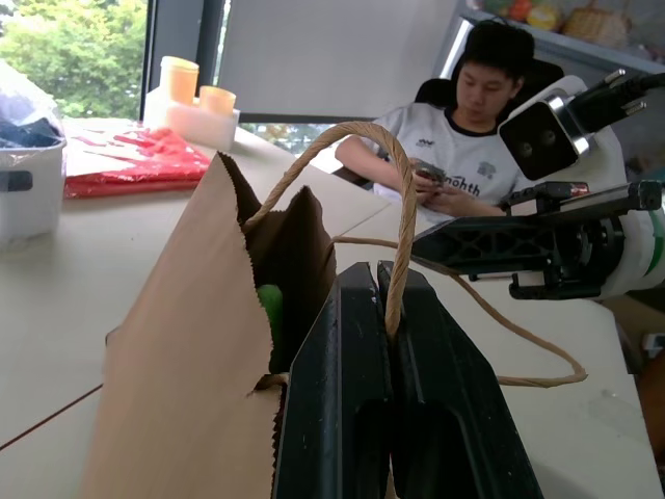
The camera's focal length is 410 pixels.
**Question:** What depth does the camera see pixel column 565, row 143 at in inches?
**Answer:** 8.1 inches

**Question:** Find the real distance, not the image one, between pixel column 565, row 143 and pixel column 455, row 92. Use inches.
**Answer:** 36.5 inches

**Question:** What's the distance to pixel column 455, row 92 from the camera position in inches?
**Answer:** 41.0 inches

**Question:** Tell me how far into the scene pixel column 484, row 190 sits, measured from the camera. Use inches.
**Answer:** 40.1 inches

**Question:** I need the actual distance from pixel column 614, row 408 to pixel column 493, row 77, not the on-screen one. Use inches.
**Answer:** 30.1 inches

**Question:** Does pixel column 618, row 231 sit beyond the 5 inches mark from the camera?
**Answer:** Yes

